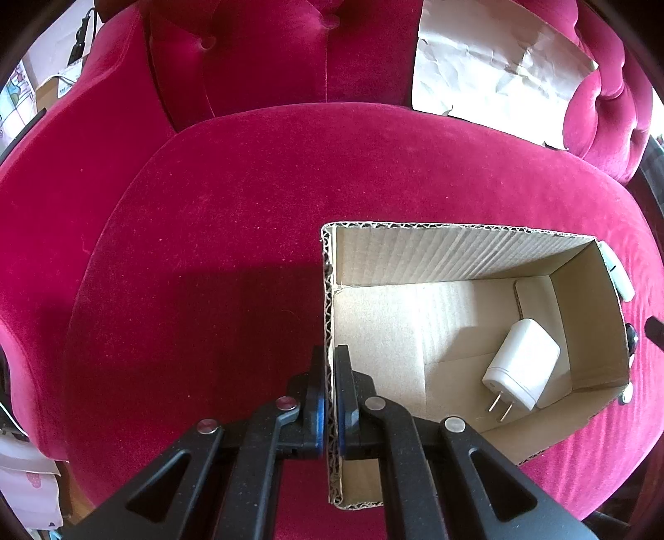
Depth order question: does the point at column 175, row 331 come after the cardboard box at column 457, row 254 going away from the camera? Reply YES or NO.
YES
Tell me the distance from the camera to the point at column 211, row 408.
14.1 cm
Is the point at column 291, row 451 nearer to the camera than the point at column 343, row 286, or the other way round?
the point at column 291, row 451
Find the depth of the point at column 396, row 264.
14.4 cm
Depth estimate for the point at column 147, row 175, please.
25.1 cm
